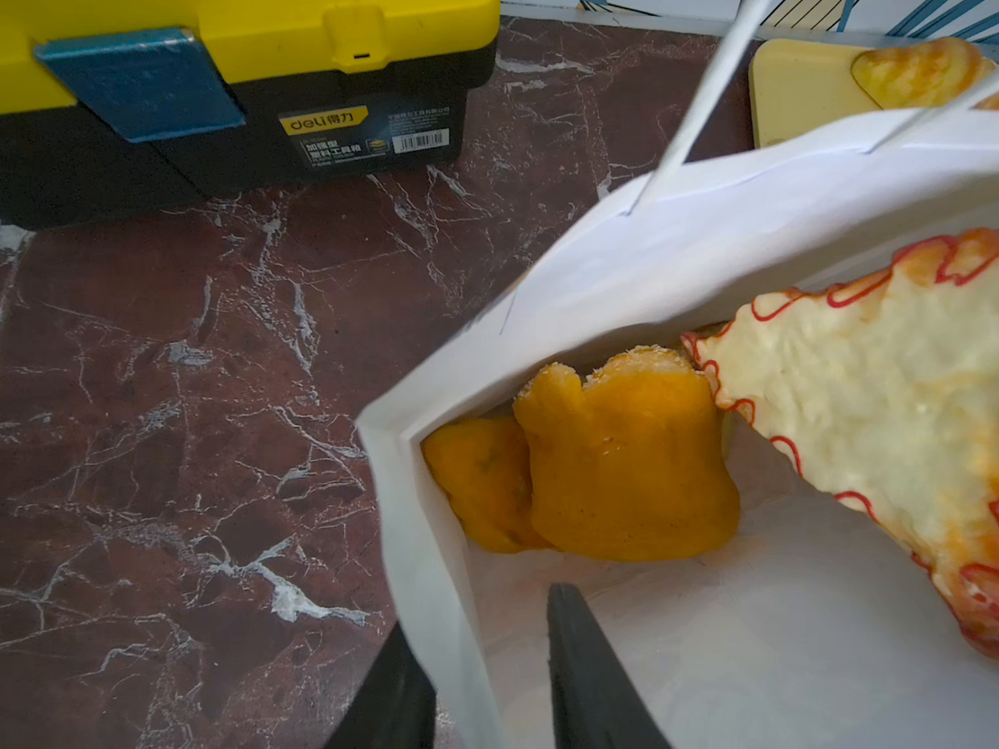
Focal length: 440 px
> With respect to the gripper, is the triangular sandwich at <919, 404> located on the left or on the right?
Right.
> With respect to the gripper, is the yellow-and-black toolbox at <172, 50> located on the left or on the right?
Left.
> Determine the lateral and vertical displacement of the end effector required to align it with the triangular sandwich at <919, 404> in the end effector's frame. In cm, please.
10.1 centimeters right, 3.1 centimeters up.
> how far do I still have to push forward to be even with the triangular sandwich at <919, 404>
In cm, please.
2.5 centimeters.
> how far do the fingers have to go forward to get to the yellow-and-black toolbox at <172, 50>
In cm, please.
17.4 centimeters.
